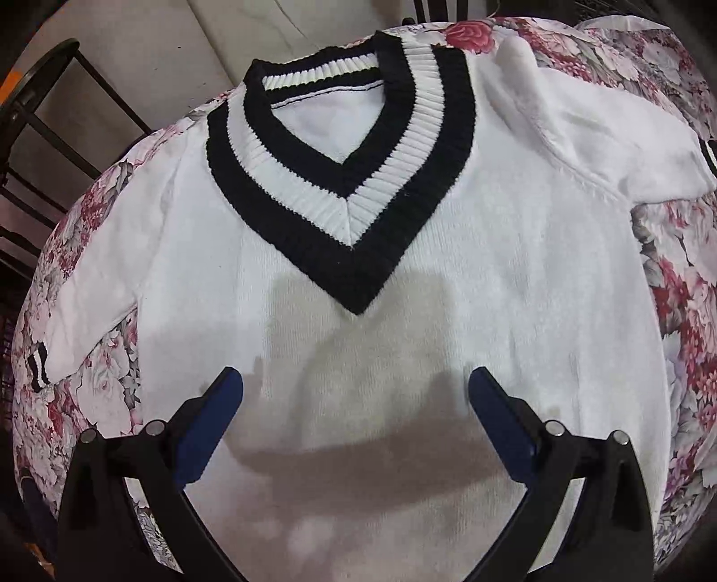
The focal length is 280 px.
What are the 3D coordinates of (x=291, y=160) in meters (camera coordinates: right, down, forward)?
(-0.041, -0.089, 0.161)

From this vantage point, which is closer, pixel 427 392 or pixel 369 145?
pixel 427 392

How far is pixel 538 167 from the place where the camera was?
0.397 ft

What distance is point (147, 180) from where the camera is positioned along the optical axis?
0.687ft

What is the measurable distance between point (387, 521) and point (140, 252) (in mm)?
272

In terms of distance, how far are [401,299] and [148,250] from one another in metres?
0.208

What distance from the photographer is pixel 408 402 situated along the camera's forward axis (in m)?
0.112

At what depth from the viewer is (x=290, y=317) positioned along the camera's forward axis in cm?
14.0

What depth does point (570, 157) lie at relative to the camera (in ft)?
0.372

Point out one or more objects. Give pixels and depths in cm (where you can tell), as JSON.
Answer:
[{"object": "small white knit sweater", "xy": [403, 286], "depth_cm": 13.0}, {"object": "floral cloth", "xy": [685, 286]}, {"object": "black-and-white V-neck collar", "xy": [358, 178], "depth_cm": 15.1}]

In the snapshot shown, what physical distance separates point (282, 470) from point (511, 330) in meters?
0.134

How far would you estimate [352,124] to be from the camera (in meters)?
0.154

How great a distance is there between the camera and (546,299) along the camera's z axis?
109mm

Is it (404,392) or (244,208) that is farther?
(244,208)

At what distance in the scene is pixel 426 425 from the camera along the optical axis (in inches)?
4.24

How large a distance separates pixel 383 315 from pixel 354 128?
12.0 centimetres

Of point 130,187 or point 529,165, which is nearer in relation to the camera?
point 529,165

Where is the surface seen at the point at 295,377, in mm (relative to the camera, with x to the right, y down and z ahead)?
(-29, 40, 130)
